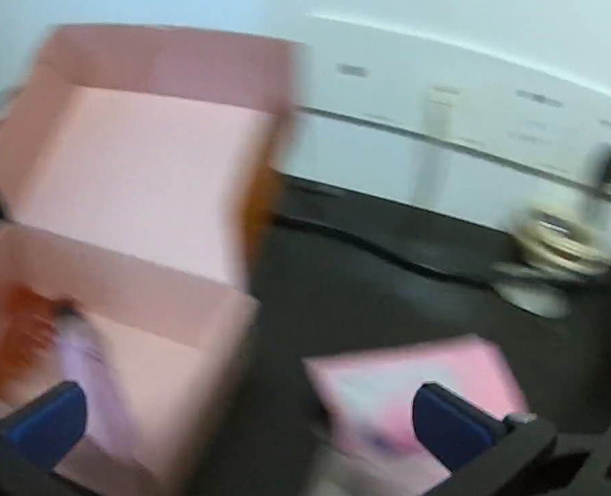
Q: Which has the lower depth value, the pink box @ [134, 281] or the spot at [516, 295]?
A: The nearer one is the pink box @ [134, 281].
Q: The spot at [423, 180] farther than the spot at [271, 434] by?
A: Looks like 21.7 cm.
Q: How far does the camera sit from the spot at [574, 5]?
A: 35.3 cm from the camera.
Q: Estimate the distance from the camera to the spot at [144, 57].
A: I'd say 28.9 cm.
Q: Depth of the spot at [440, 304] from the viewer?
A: That's 36.4 cm.
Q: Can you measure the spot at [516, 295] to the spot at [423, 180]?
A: Around 15.0 cm.
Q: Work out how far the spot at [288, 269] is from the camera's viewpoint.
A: It's roughly 37.6 cm from the lens.
